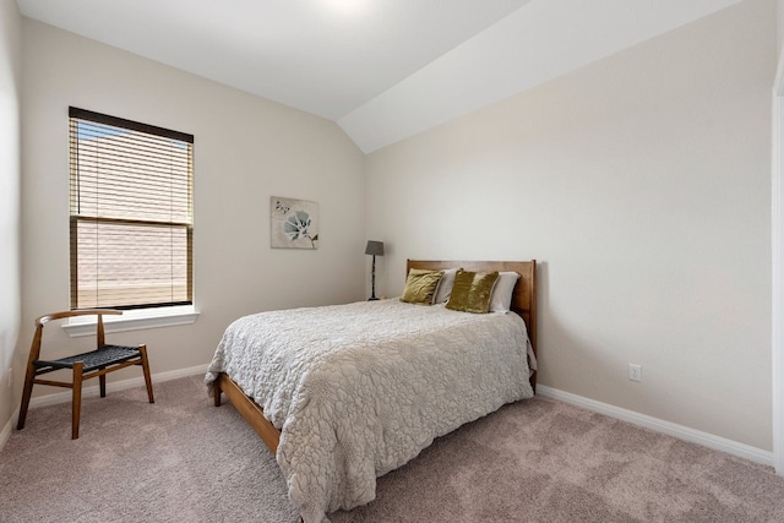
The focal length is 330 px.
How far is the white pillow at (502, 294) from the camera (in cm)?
274.8
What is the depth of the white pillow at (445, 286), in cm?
318.0
